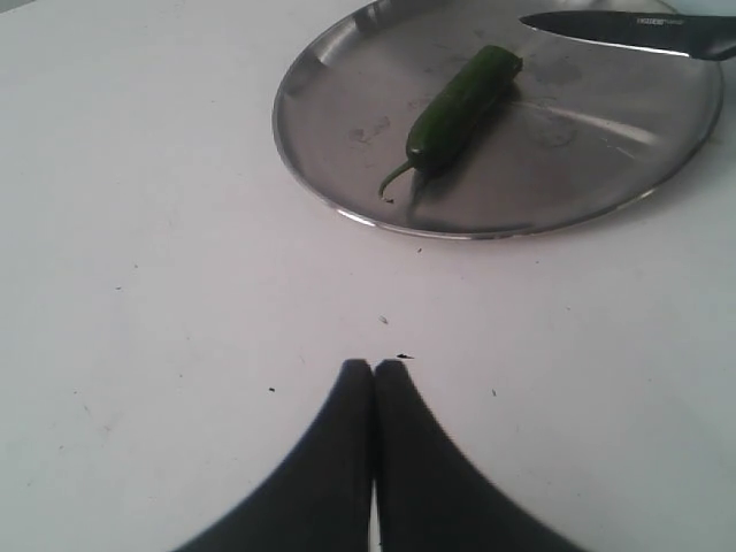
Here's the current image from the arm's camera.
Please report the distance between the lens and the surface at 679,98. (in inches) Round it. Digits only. 13
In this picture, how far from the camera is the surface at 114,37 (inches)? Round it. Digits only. 21
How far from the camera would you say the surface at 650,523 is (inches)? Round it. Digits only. 8
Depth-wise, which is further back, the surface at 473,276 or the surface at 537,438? surface at 473,276
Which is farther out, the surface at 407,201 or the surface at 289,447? surface at 407,201
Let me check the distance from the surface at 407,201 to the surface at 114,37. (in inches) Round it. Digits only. 15
